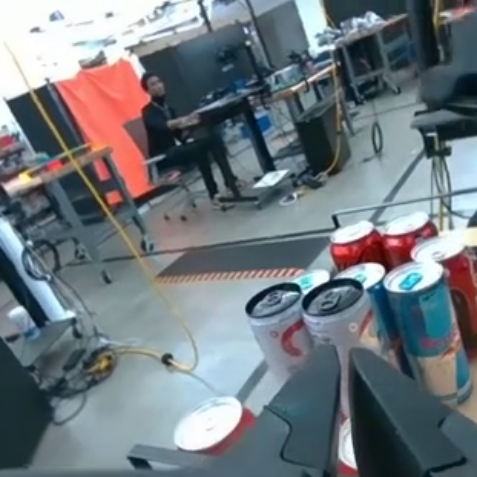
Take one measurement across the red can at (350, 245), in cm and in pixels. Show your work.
True size ≈ 6.4 cm
Opposite edges: (329, 249), (383, 241)
Size in the image = √((383 - 329)² + (249 - 241)²) = 55 px
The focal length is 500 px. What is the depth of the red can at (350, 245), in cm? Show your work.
Distance = focal length · true size / size in the image = 500 · 6.4 / 55 = 58.2 cm
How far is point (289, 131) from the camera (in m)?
5.24
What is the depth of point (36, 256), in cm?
322.5
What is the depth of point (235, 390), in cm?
220.9
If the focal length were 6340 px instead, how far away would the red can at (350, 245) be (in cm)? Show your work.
Distance = focal length · true size / size in the image = 6340 · 6.4 / 55 = 737.7 cm
